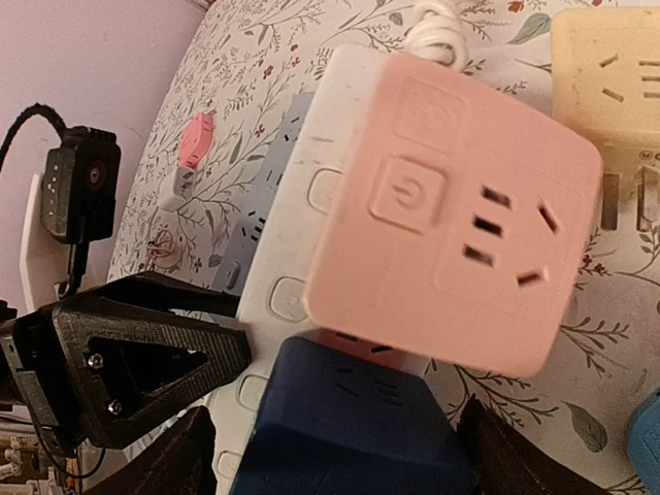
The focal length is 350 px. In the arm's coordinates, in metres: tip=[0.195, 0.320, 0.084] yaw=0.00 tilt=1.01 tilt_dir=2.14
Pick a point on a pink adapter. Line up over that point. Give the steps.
Pink adapter: pixel (446, 260)
Where the gripper would land: (336, 425)
Error right in the image ≈ 0.045 m
Error up in the image ≈ 0.036 m
Image right, in the arm's axes = (cos(yaw), sin(yaw)) = (cos(0.00), sin(0.00)) = (1.000, 0.000)
Image up, in the arm's axes = (-sin(yaw), cos(yaw)) = (0.000, 1.000)
Move = error right · image right + error up · image up = 0.045 · (1.000, 0.000) + 0.036 · (0.000, 1.000) = (0.045, 0.036) m
Goal = tip + move = (0.195, 0.320) + (0.045, 0.036) = (0.240, 0.356) m
Length of the move = √(0.045² + 0.036²) = 0.058 m
Already lined up (within 0.02 m)? 0.058 ≥ 0.02, so no
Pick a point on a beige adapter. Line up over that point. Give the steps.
Beige adapter: pixel (605, 48)
Where the gripper would land: (336, 425)
Error right in the image ≈ 0.104 m
Error up in the image ≈ 0.102 m
Image right, in the arm's axes = (cos(yaw), sin(yaw)) = (cos(0.00), sin(0.00)) = (1.000, 0.000)
Image up, in the arm's axes = (-sin(yaw), cos(yaw)) = (0.000, 1.000)
Move = error right · image right + error up · image up = 0.104 · (1.000, 0.000) + 0.102 · (0.000, 1.000) = (0.104, 0.102) m
Goal = tip + move = (0.195, 0.320) + (0.104, 0.102) = (0.299, 0.422) m
Length of the move = √(0.104² + 0.102²) = 0.146 m
Already lined up (within 0.02 m)? 0.146 ≥ 0.02, so no
